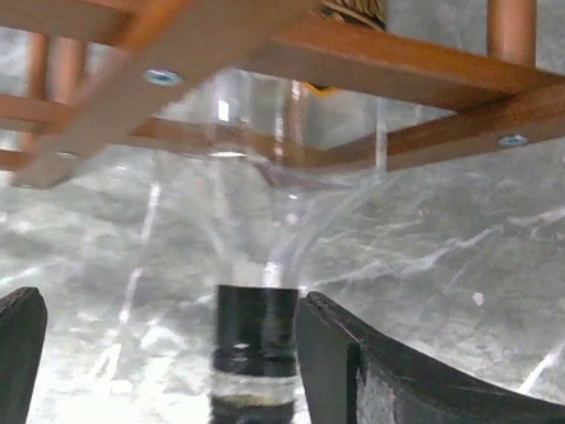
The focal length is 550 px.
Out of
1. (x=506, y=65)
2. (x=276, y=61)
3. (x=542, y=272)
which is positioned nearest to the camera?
(x=276, y=61)

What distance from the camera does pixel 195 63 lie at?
0.12m

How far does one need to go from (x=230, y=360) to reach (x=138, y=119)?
82 mm

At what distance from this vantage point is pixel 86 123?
16.2 cm

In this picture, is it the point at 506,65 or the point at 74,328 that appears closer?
the point at 506,65

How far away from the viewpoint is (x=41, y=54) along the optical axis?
0.993ft

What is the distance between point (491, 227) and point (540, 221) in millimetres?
18

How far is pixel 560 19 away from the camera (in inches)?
10.01

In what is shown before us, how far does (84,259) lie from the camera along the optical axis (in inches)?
11.68

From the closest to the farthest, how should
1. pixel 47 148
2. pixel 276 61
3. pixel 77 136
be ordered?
pixel 276 61
pixel 77 136
pixel 47 148

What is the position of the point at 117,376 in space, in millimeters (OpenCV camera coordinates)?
(-88, 87, 282)

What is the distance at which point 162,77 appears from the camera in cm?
12.2

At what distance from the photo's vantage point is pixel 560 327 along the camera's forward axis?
239 millimetres

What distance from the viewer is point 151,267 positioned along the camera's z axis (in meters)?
0.29

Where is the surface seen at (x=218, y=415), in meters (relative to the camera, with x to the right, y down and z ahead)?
(-0.021, 0.067, 0.178)

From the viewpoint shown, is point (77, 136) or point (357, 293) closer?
point (77, 136)

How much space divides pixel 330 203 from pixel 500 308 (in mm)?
101

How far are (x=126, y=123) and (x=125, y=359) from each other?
0.17m

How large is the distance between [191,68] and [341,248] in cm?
16.0

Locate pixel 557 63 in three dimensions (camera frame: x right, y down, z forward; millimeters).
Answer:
(112, -61, 253)

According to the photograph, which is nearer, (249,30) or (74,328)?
(249,30)

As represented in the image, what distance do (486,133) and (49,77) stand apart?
9.53 inches

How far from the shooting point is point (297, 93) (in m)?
0.17
